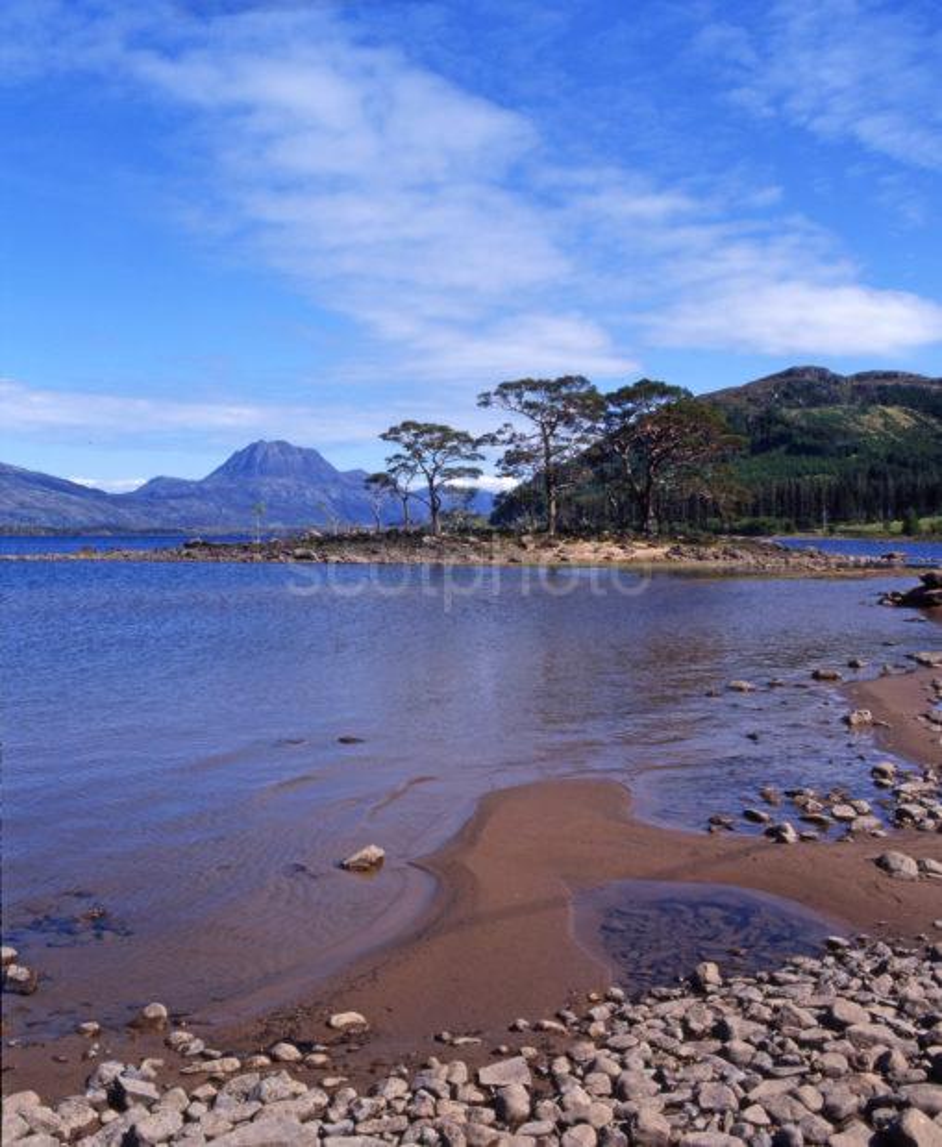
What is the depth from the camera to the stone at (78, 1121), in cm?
627.3
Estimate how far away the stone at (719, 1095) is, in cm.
624.8
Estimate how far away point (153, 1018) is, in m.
7.795
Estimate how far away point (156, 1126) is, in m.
6.012
